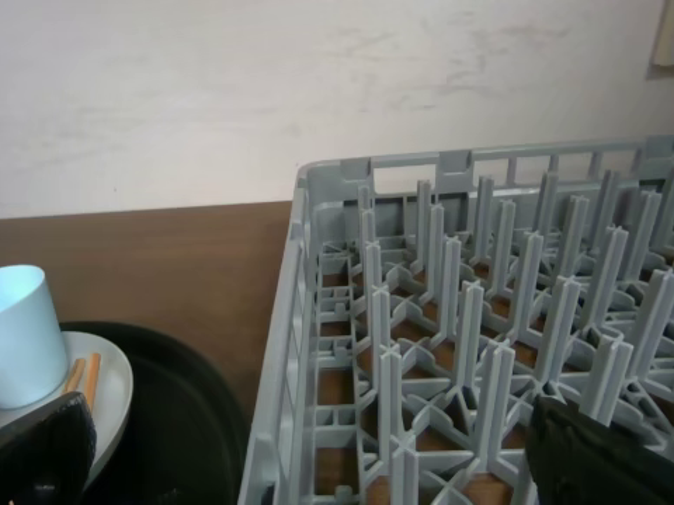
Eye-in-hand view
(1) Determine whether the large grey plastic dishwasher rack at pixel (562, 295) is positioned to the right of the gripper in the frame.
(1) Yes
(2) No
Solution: 1
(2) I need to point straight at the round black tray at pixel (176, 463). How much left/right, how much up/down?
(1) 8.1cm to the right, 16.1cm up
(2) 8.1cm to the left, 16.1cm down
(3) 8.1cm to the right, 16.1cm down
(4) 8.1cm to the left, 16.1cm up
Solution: 2
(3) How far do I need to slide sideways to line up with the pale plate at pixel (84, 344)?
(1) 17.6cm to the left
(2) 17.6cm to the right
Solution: 1
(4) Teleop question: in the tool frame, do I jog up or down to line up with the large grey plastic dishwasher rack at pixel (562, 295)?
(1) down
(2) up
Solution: 1
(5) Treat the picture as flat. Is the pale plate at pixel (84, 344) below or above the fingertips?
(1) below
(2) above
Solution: 2
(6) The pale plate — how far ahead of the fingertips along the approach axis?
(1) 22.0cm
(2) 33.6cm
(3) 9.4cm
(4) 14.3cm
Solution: 1
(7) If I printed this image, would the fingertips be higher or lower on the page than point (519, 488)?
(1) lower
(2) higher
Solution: 2
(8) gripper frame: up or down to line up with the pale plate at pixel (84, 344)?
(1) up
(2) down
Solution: 2
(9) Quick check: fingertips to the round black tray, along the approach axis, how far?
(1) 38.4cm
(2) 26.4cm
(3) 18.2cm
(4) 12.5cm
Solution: 4
